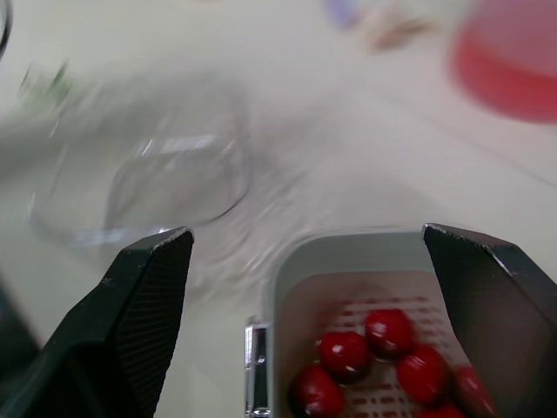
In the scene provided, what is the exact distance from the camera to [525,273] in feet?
0.216

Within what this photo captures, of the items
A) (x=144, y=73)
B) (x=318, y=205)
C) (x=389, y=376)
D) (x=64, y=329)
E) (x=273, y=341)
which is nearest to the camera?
(x=64, y=329)

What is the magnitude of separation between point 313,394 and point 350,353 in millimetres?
33

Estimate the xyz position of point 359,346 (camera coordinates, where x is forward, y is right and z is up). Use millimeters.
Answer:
(211, 51, -84)

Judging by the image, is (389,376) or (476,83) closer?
(389,376)

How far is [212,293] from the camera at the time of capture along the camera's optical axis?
26.6cm

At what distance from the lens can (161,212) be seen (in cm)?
30.9

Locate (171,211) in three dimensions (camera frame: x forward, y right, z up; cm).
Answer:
(31.0, -9.7, -0.1)

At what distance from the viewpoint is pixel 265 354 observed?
0.554ft

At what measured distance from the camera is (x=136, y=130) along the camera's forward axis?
362 millimetres

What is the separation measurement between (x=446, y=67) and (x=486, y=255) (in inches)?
15.83

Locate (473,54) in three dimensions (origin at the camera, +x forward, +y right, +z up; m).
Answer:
(0.332, 0.191, 0.153)

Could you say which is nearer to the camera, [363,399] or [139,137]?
[363,399]

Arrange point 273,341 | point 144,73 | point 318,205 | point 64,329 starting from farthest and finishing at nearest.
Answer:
point 144,73, point 318,205, point 273,341, point 64,329

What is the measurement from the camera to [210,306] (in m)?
0.261

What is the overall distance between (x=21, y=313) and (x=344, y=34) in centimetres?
45.5

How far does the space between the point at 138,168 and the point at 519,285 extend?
0.333 m

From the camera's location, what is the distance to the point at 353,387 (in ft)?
0.706

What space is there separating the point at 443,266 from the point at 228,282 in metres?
0.202

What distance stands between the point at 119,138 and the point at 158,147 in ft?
0.153

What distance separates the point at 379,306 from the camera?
23.9 cm

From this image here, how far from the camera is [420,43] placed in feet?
1.386

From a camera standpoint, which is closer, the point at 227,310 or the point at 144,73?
the point at 227,310
